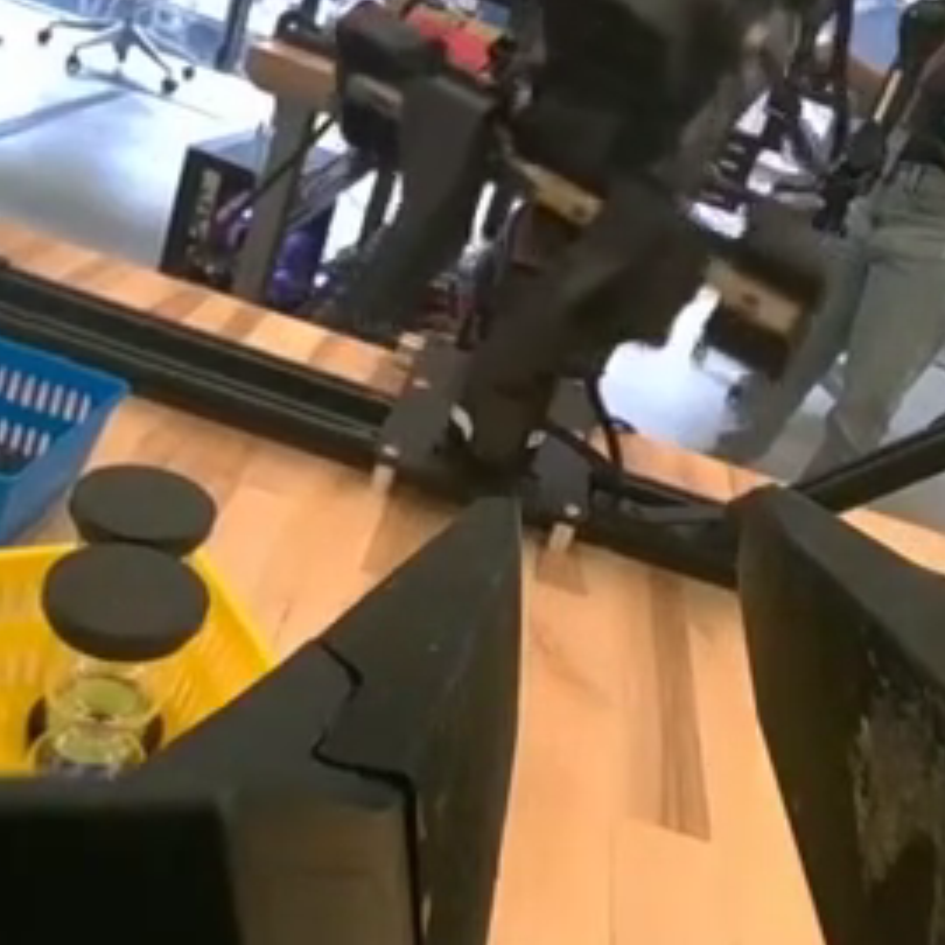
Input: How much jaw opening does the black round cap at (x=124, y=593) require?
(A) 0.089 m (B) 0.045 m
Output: B
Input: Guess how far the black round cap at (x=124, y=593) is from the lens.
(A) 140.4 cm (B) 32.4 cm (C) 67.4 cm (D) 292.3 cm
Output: B
